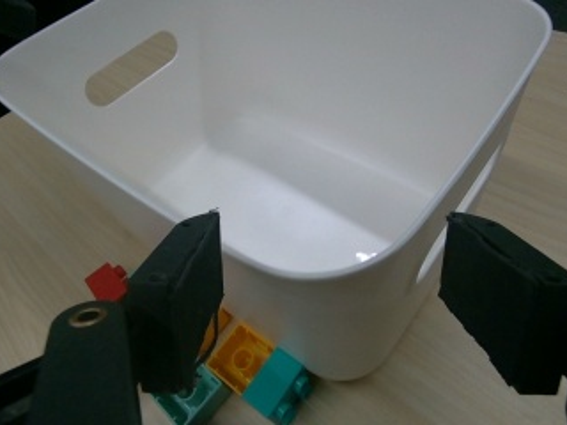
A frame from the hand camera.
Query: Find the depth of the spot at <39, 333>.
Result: About 11.2 inches from the camera.
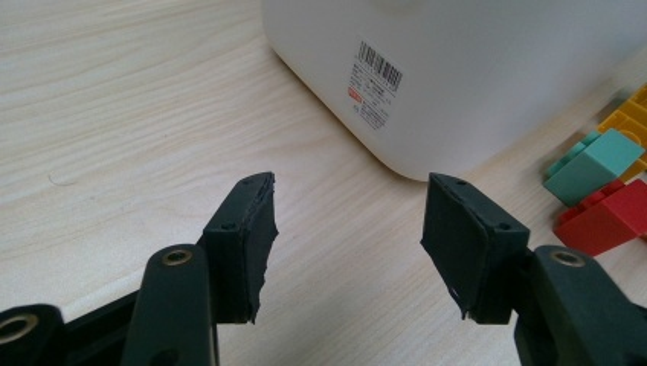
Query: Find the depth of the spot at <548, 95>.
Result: About 6.3 inches from the camera.
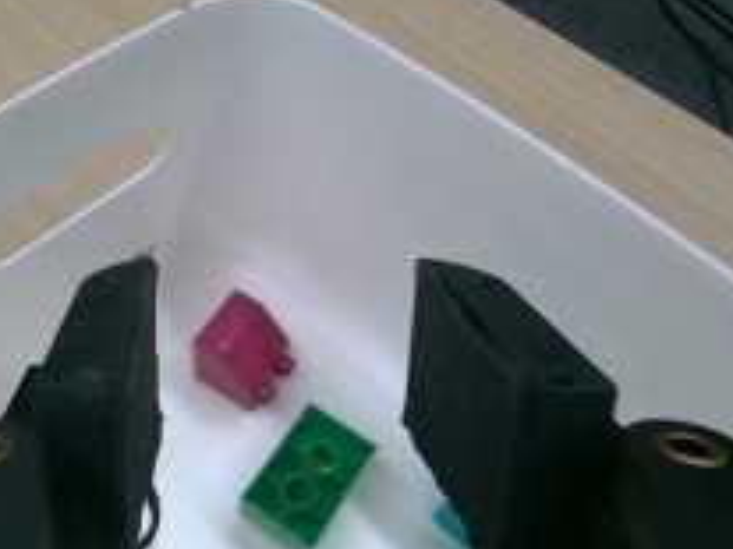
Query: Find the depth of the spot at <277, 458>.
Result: About 11.4 inches from the camera.
